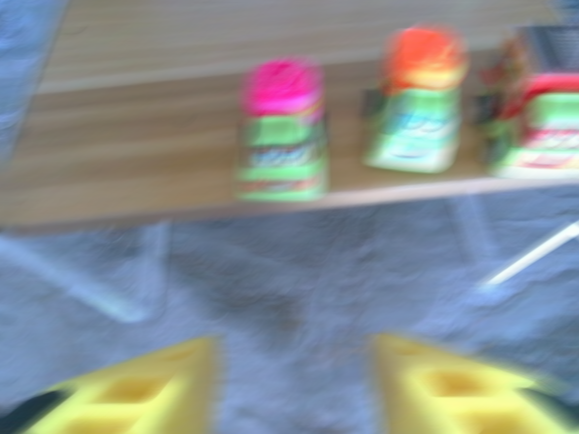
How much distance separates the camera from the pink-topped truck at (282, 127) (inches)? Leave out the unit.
4.9
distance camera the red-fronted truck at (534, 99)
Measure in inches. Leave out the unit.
5.1
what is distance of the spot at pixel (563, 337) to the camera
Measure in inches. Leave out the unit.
10.4
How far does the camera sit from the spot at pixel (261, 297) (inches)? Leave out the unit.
11.5
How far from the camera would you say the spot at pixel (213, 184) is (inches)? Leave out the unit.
5.9
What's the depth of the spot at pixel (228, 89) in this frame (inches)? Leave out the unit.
7.0
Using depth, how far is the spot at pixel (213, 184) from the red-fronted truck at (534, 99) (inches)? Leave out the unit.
5.0
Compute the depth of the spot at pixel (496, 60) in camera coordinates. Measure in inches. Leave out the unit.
5.8
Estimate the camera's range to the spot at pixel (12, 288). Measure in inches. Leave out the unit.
12.0
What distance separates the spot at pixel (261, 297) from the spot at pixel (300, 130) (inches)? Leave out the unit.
7.6
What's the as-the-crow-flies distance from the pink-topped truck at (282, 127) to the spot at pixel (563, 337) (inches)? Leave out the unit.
11.0
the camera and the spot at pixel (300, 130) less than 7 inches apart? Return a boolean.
true
